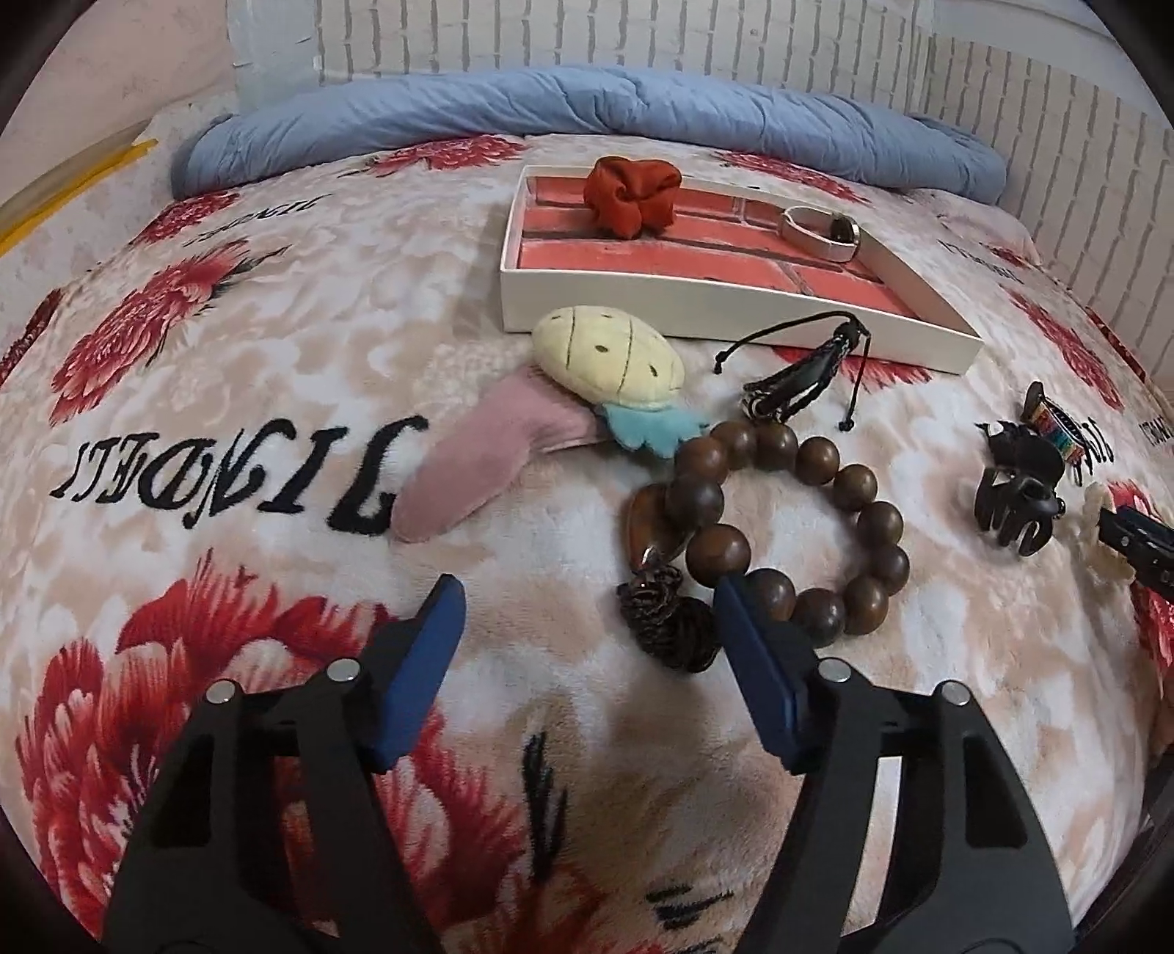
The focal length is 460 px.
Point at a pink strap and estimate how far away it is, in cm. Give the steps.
Location: (555, 395)
Edge pixels: (398, 498), (571, 397)
Apparent size = √((571 − 398)² + (498 − 397)²) = 200 px
Real size ≈ 7.1 cm
Depth = focal length × real size / apparent size = 460 × 7.1 / 200 = 16.3 cm
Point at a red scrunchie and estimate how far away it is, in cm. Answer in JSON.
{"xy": [632, 197], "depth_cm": 28.6}
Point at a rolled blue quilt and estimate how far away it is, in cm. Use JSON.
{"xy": [588, 118], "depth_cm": 64.5}
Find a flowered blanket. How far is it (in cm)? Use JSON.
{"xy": [221, 368], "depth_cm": 19.8}
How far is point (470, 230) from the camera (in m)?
0.305
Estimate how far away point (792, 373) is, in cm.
15.6
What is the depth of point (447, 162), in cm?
50.0
